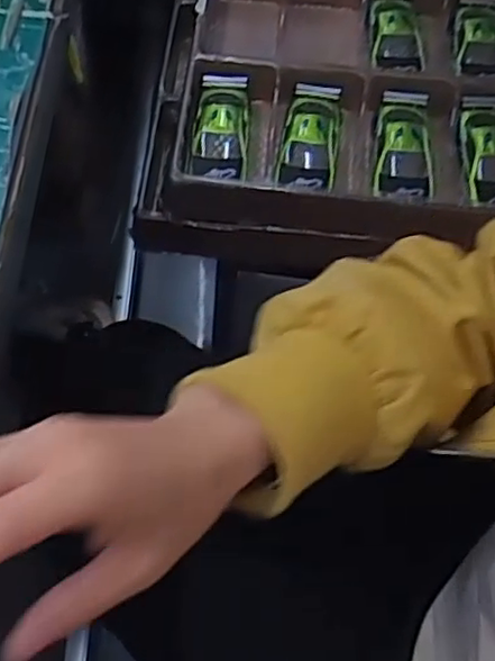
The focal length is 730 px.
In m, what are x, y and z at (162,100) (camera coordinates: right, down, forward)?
(-0.085, -0.227, 0.721)

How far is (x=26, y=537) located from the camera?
0.223 metres

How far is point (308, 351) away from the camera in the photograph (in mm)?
344

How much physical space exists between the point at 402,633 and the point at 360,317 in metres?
0.420

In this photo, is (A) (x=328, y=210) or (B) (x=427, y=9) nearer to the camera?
(A) (x=328, y=210)

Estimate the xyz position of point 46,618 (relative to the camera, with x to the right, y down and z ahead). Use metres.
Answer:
(-0.067, 0.096, 0.237)

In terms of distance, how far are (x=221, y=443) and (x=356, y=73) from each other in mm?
510

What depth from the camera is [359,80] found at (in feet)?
2.279

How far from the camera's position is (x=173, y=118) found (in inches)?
27.91

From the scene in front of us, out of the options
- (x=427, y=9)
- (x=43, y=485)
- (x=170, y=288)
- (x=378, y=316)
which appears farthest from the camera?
(x=170, y=288)

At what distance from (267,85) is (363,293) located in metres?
0.400

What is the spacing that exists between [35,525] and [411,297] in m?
0.216

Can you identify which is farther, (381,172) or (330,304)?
(381,172)

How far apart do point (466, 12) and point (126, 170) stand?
1063 millimetres

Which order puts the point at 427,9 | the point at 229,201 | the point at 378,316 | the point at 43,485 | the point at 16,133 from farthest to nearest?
the point at 427,9 → the point at 229,201 → the point at 16,133 → the point at 378,316 → the point at 43,485

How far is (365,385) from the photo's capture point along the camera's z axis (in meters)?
0.343

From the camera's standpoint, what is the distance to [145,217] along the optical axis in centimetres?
65.0

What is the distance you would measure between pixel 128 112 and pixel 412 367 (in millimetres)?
1409

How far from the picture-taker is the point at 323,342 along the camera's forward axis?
0.348 m

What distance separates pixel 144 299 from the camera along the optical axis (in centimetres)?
131.4

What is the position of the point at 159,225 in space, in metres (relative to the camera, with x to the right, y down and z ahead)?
(-0.079, -0.094, 0.651)

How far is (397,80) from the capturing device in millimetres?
688

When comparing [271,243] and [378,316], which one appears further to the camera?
[271,243]
